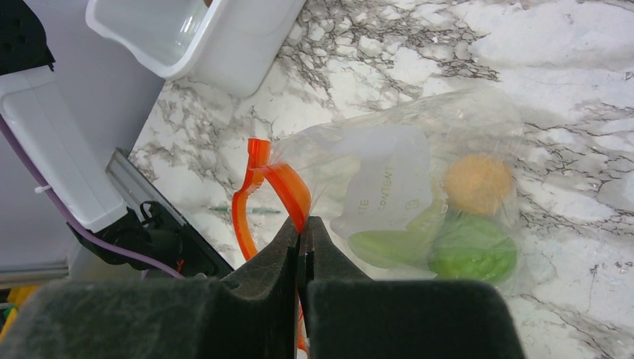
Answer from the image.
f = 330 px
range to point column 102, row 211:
40.7 centimeters.
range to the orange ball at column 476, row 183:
29.5 centimeters.
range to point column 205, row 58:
39.3 centimeters.
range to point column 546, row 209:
30.3 centimeters.
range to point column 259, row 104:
50.3 centimeters.
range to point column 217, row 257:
49.1 centimeters.
